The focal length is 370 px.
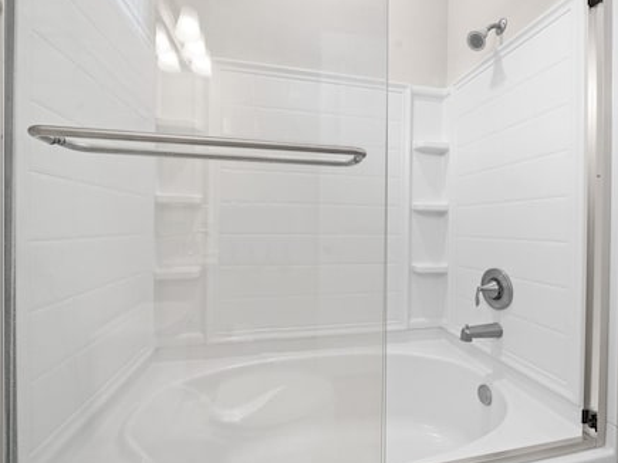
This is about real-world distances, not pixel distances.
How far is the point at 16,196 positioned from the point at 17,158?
0.25 ft

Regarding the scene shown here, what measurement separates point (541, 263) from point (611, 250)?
260mm

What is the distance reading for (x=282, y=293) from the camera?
953 millimetres

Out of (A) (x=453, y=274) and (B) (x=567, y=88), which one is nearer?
(B) (x=567, y=88)

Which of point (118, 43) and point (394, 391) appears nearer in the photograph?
point (118, 43)

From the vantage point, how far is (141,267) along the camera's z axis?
0.95m

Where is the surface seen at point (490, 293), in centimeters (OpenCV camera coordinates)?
(74, 25, 141)

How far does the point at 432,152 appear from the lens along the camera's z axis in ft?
5.86

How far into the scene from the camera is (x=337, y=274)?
961 mm

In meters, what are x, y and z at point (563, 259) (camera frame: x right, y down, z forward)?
(0.82, 0.09, 1.10)

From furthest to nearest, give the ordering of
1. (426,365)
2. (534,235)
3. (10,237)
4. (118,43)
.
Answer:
(426,365) → (534,235) → (118,43) → (10,237)

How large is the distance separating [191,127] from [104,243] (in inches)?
13.5

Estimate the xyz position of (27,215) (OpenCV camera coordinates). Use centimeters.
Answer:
(-56, -3, 80)

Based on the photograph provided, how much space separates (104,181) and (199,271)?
0.30 m

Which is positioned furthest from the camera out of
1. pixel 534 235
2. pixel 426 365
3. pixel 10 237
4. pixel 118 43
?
pixel 426 365

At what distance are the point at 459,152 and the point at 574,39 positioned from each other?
0.69 metres

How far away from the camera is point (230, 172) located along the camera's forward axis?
3.07 feet

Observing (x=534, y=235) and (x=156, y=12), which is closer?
(x=156, y=12)

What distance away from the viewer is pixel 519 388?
1250mm

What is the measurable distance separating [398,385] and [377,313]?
0.82 meters

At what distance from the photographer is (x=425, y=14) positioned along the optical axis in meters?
1.82

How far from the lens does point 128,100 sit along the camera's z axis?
910 mm

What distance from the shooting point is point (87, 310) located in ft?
2.93
